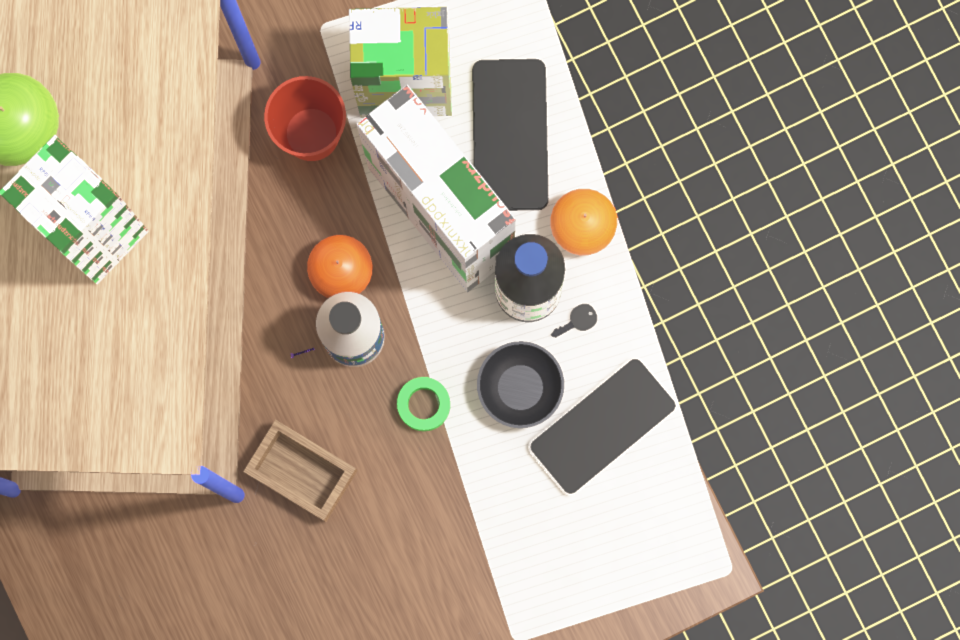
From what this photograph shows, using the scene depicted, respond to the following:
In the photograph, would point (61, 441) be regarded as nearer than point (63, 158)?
No

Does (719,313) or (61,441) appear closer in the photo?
(61,441)

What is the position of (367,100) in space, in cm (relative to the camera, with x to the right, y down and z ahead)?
(-11.0, -21.5, 242.8)

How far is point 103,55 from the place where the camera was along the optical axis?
7.235 ft

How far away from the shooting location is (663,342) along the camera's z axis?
10.126ft

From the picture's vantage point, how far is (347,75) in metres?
2.516

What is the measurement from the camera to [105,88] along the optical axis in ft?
7.223

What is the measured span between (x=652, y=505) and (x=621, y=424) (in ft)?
0.282

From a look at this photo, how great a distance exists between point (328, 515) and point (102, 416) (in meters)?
0.348

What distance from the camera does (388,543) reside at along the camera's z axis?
8.054ft

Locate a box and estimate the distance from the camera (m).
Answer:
(74,209), 1.998 m

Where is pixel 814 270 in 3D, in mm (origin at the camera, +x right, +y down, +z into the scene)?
(418, -62, 3097)

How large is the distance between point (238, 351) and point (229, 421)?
71 millimetres

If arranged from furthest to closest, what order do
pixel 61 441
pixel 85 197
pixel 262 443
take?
pixel 262 443, pixel 61 441, pixel 85 197

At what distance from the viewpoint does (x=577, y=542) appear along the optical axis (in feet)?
8.049

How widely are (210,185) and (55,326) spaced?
0.184 m

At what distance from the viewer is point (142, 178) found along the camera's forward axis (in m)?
2.191

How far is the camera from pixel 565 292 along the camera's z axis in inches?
97.86
